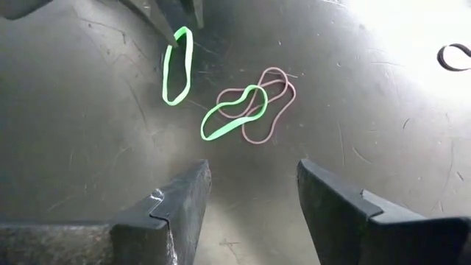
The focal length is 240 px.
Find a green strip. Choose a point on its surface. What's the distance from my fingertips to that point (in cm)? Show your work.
Where the fingertips would meet: pixel (258, 173), depth: about 10.9 cm
Green strip: pixel (243, 120), depth: about 23.3 cm
Forward = object depth - fingertip depth = 23.3 - 10.9 = 12.4 cm
Right of the fingertips: about -0.3 cm
Down from the fingertips: about -3.0 cm
Total distance = sqrt(forward^2 + right^2 + down^2) = sqrt(12.4^2 + (-0.3)^2 + (-3.0)^2) = 12.8 cm
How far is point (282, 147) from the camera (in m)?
0.232
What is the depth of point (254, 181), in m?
0.227
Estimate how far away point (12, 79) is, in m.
0.231
